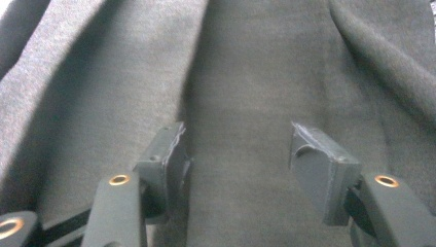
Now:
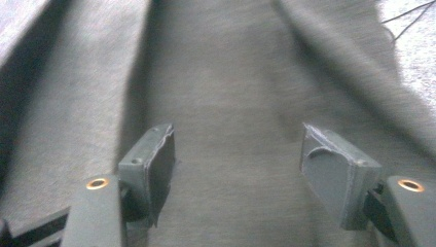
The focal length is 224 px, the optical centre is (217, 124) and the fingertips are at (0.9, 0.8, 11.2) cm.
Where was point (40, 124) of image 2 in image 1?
[84, 121]
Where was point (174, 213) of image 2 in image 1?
[213, 215]
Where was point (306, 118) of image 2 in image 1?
[350, 126]
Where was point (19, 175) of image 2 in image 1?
[61, 171]
